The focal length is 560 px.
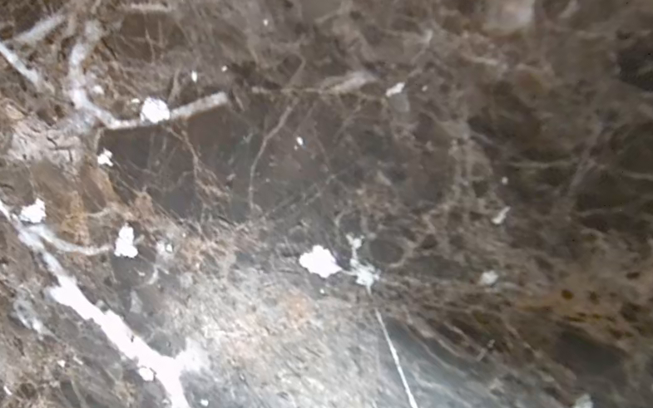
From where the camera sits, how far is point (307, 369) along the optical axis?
0.500 ft

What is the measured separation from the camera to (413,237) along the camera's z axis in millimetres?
142

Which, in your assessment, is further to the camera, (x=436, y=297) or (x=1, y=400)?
(x=1, y=400)

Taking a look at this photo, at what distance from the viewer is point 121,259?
16.7 cm

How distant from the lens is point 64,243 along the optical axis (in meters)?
0.174

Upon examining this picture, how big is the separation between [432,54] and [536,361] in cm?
7.0

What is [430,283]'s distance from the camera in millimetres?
142

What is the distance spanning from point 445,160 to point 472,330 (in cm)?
3.8

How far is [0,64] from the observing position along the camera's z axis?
176 millimetres

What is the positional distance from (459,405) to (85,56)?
14.1 centimetres

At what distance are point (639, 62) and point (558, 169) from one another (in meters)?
0.023

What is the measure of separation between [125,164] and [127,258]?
1.09 inches

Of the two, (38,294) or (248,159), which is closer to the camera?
(248,159)

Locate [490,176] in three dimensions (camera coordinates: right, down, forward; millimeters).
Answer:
(35, -5, 137)

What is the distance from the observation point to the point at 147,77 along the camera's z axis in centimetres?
16.0

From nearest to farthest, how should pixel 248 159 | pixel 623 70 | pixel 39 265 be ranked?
pixel 623 70 < pixel 248 159 < pixel 39 265

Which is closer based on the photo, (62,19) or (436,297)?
(436,297)

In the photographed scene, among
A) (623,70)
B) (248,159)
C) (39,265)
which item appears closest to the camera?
(623,70)

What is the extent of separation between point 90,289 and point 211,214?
52 mm

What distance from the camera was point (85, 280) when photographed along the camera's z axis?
0.565 ft

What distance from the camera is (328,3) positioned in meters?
0.144

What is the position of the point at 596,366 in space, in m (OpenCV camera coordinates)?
(0.058, 0.034, 0.133)

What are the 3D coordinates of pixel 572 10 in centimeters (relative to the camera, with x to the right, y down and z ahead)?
(4.9, -3.6, 13.1)
